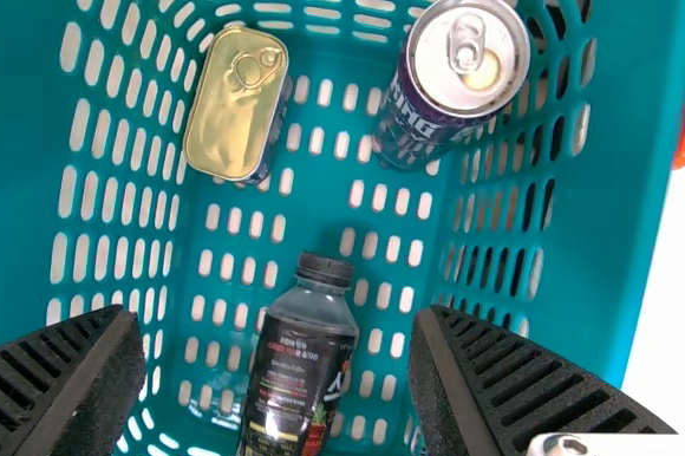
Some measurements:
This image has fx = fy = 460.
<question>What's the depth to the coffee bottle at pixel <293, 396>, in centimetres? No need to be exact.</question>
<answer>That's 30 cm.</answer>
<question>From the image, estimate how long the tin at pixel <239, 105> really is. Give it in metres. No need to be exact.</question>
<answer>Somewhere around 0.10 m.</answer>
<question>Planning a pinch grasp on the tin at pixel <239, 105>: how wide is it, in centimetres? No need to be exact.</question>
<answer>6 cm wide.</answer>
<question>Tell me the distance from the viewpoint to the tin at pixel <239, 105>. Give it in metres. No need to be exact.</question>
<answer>Around 0.31 m.</answer>
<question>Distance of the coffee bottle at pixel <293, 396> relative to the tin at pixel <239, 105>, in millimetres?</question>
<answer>approx 198 mm</answer>
